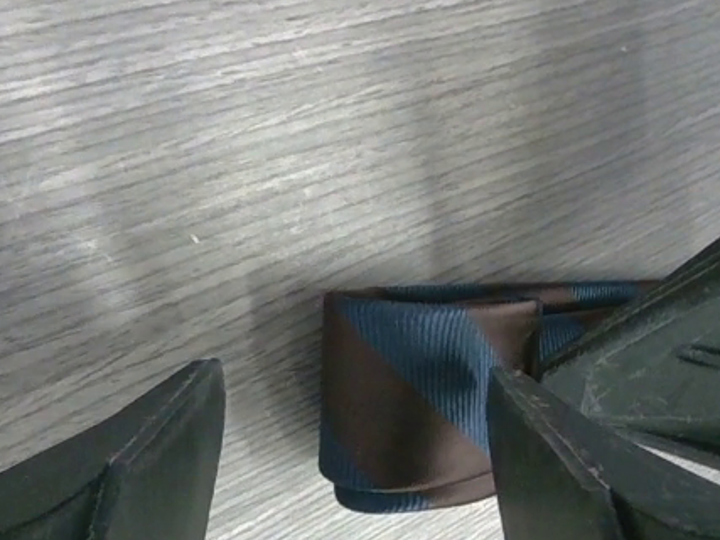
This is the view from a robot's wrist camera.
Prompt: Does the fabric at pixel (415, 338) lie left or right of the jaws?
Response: Going by the photo, right.

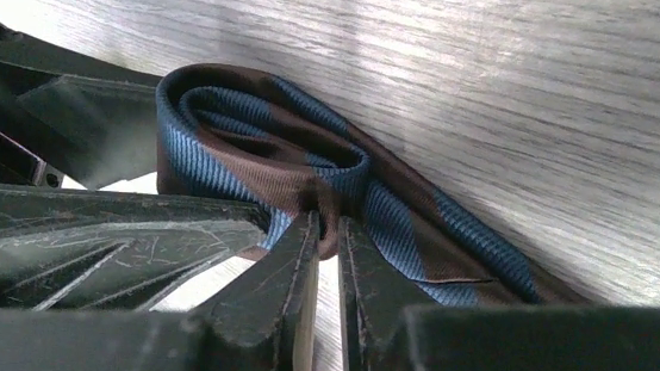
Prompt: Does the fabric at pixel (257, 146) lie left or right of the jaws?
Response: Going by the photo, left.

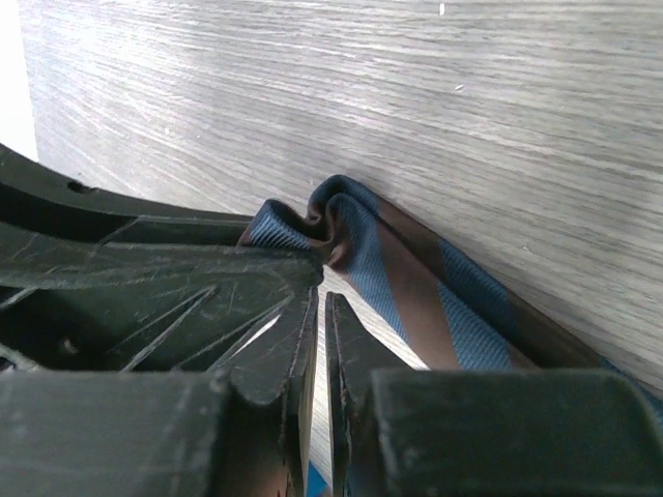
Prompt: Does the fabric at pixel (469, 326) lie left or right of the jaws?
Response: Going by the photo, right.

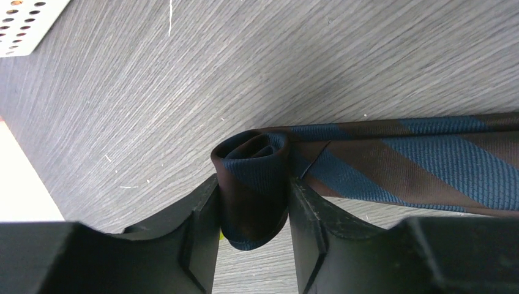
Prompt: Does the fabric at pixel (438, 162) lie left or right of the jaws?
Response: Going by the photo, right.

